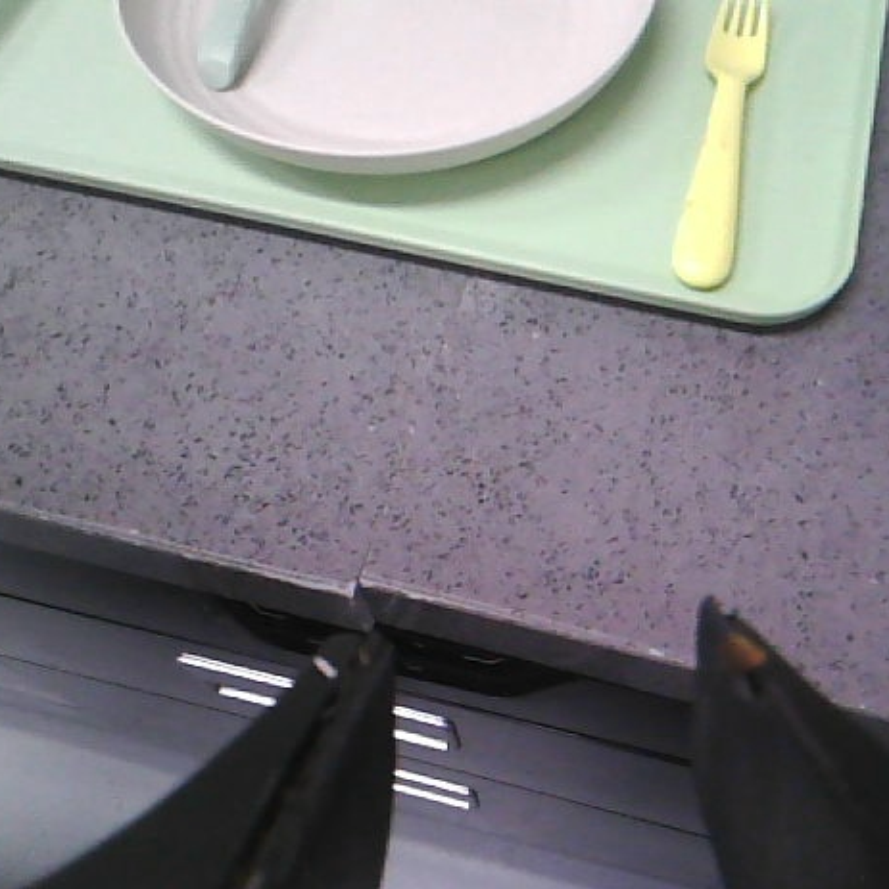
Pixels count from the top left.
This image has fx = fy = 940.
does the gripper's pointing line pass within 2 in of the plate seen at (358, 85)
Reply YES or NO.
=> NO
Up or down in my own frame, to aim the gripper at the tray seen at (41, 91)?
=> up
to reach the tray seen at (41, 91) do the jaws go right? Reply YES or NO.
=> NO
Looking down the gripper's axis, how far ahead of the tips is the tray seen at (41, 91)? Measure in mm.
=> ~327 mm
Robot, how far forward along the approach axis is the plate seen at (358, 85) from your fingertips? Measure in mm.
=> ~328 mm
